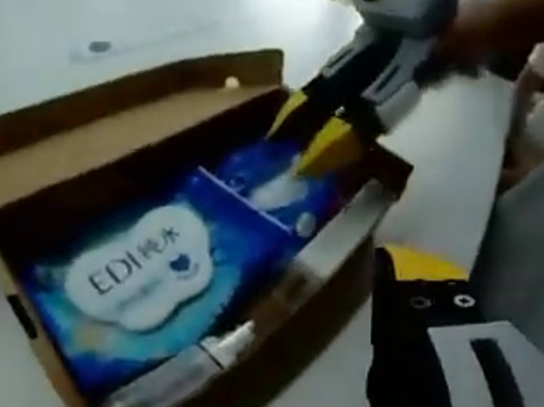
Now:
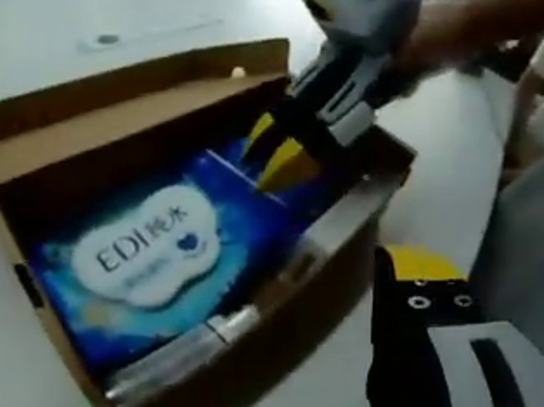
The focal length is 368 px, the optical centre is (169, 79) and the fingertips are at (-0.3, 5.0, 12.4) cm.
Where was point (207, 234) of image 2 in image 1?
[199, 255]
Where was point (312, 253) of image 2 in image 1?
[305, 275]
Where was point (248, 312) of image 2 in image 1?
[242, 331]
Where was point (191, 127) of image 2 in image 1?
[185, 142]
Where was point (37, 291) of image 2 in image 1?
[31, 321]
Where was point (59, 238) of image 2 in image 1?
[52, 260]
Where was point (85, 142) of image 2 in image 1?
[77, 162]
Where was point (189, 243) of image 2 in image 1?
[182, 264]
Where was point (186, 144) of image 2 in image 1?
[179, 161]
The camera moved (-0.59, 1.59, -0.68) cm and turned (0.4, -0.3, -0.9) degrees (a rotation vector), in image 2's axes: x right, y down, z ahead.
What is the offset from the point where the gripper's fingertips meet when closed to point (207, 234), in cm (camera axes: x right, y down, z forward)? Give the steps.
Same point in image 1: (199, 255)
Lens distortion: too large to triangulate
Depth ≈ 24.7 cm
Right of the camera ≈ 2.7 cm
Down from the camera ≈ 11.1 cm
From the fingertips = (right, down, depth) - fingertips = (2.7, 11.1, 24.7) - (-0.3, 5.0, 12.4) = (3.0, 6.1, 12.3) cm
Between the fingers? no
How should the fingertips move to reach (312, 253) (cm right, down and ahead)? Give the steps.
Same point in image 1: (305, 275)
Lens distortion: too large to triangulate
Depth ≈ 21.2 cm
Right of the camera ≈ 9.5 cm
Down from the camera ≈ 11.6 cm
From the fingertips = (right, down, depth) - fingertips = (9.5, 11.6, 21.2) - (-0.3, 5.0, 12.4) = (9.8, 6.6, 8.8) cm
Between the fingers? no
